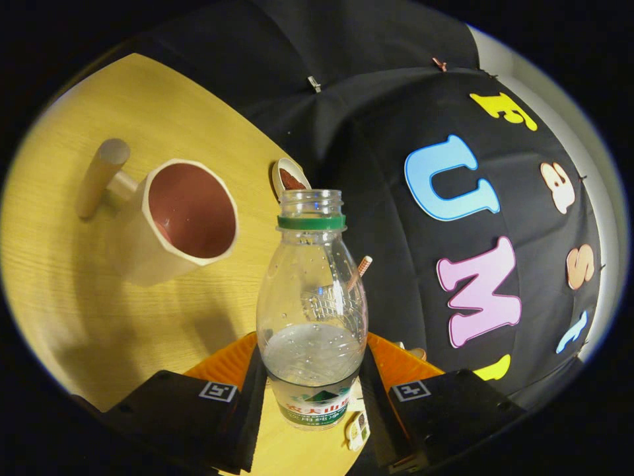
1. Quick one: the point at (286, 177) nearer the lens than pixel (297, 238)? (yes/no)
no
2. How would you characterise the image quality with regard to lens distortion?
Strong fisheye distortion with dark corners.
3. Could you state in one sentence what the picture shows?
The picture shows a gripper grasping a partly filled clear plastic bottle near a mug on a wooden table, with colourful letters on a dark backdrop.
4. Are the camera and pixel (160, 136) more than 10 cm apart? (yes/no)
yes
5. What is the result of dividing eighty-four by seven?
Twelve.
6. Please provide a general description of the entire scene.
A robotic or hand-held gripper holds a clear plastic bottle, partly filled with clear liquid, over a light wooden table. A pale mug with a reddish-brown interior and a cylindrical wooden handle stands to the left, and a small bowl with reddish-brown contents lies beyond the bottle. Dark fabric decorated with colourful letters hangs in the background.
